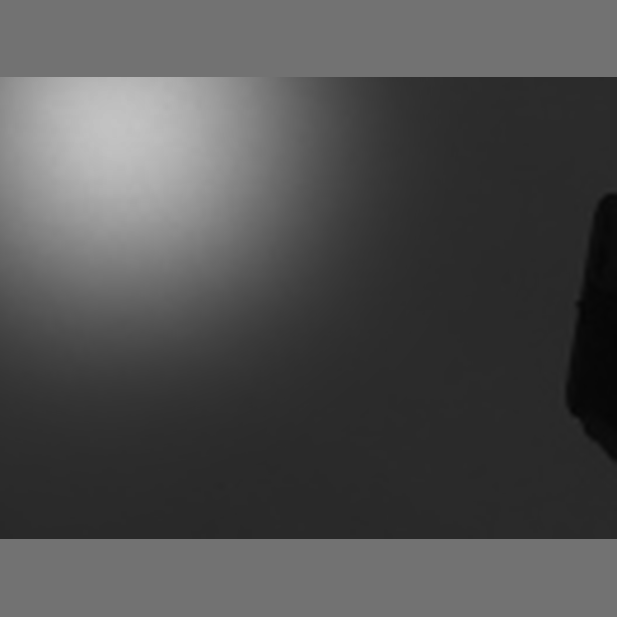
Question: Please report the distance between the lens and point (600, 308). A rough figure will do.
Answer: 4 in

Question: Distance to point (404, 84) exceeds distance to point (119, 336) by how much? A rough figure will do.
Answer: 4 in

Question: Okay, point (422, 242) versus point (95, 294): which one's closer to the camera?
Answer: Point (95, 294)

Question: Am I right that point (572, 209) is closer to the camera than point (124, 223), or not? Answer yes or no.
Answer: No

